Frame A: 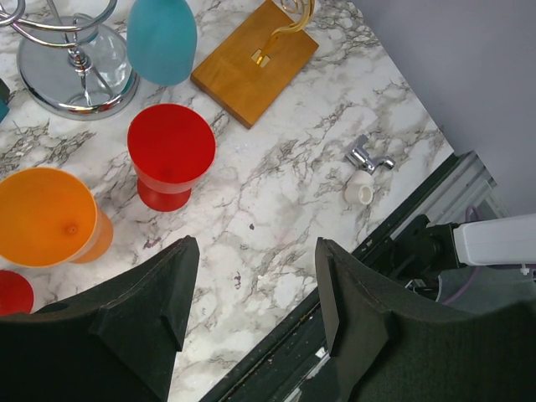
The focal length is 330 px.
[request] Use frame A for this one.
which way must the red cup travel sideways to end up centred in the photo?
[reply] right
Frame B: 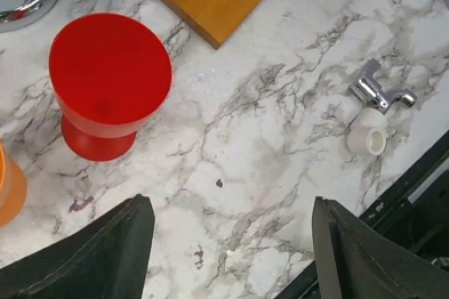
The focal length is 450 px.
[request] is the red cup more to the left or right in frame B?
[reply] left
